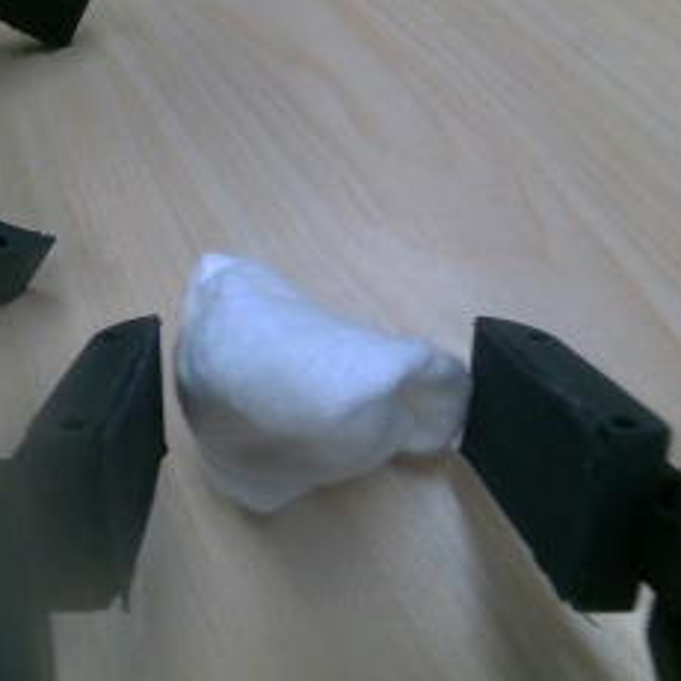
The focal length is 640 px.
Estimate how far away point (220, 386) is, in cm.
7.7
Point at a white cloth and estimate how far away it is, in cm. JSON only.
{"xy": [315, 392], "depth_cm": 7.5}
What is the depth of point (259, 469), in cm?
8.5
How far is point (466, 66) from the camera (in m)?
0.164
